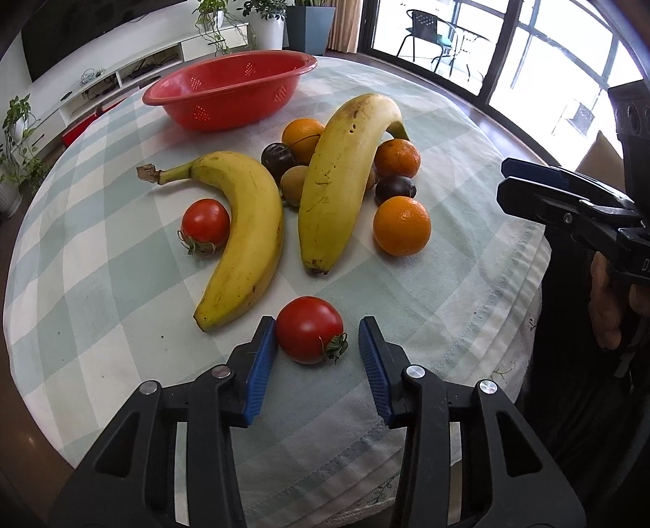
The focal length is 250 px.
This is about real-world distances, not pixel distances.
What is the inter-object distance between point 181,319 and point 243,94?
0.180 meters

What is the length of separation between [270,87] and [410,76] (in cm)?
234.2

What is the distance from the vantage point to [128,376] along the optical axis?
106 millimetres

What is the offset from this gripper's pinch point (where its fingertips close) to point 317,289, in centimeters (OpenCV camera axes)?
(0.1, -1.8, 1.4)

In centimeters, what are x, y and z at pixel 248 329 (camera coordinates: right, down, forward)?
(-3.7, 3.8, 13.0)

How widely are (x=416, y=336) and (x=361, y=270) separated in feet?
0.171

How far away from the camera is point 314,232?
0.135m

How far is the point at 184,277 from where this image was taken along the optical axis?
0.143 metres

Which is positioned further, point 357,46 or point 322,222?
point 357,46

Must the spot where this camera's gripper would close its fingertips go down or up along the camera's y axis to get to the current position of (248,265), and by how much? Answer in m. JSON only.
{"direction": "up", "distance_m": 0.032}

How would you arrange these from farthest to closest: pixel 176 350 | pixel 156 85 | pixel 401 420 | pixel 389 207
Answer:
pixel 156 85 → pixel 389 207 → pixel 176 350 → pixel 401 420

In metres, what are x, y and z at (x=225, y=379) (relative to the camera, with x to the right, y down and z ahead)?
(-0.029, 0.038, 0.070)

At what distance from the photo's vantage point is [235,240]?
0.128 meters

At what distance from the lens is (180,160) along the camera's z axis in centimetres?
20.1

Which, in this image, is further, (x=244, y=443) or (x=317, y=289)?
(x=317, y=289)

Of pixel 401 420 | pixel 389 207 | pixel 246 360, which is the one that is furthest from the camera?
pixel 389 207

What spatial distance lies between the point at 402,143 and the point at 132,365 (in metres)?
0.246

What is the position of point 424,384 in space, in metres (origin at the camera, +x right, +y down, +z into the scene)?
(0.035, 0.040, 0.068)

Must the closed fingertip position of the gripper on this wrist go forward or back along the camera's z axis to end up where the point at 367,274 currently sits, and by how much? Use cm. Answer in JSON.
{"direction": "forward", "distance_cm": 2.0}

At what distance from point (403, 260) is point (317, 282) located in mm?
58

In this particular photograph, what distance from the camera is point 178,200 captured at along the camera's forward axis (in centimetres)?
17.6

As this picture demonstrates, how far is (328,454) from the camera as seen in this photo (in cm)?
9.3

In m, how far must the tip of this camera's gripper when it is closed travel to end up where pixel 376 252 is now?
0.063

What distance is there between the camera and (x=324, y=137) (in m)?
0.145

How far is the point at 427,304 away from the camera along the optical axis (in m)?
0.138

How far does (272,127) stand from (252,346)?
8.53 inches

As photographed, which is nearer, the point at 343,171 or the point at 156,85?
the point at 343,171
